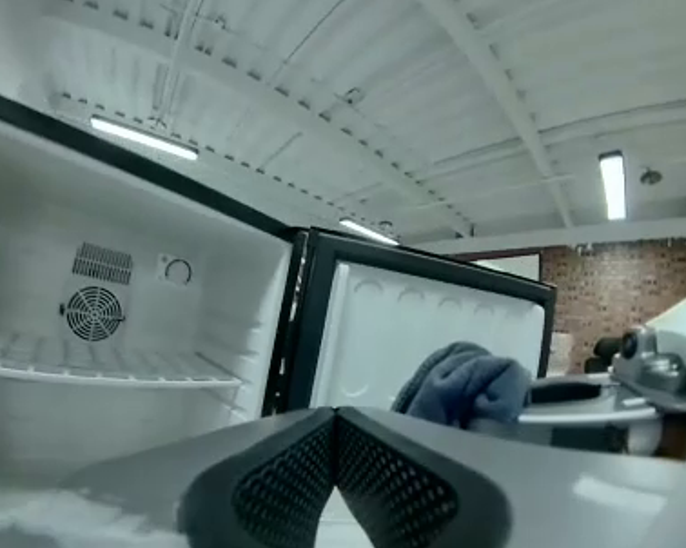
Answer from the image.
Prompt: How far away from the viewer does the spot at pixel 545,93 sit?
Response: Approximately 1.545 metres.

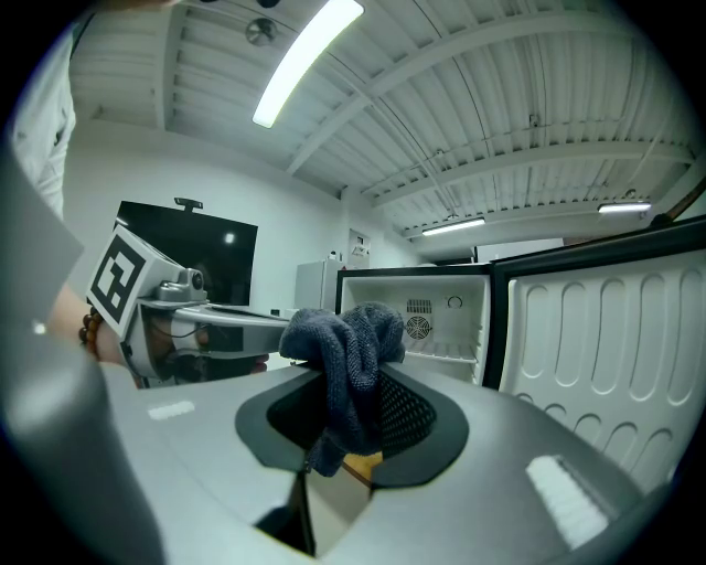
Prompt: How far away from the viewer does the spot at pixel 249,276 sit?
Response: Approximately 1.301 metres.

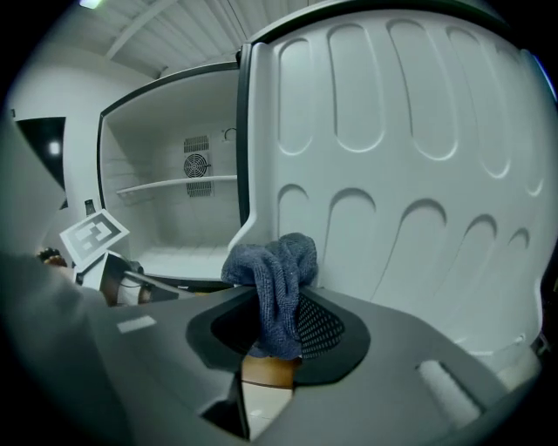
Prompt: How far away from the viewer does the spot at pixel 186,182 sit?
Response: Approximately 0.228 metres.

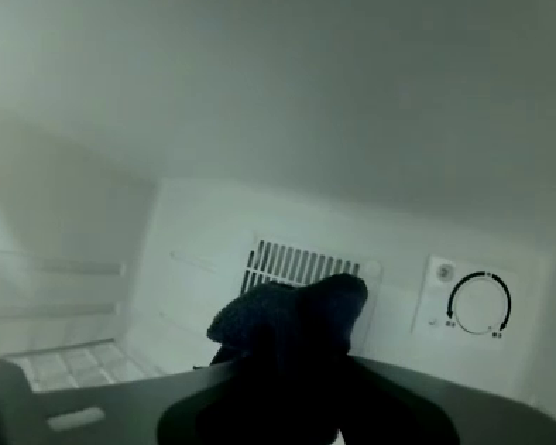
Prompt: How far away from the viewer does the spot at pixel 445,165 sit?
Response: Approximately 0.069 metres.

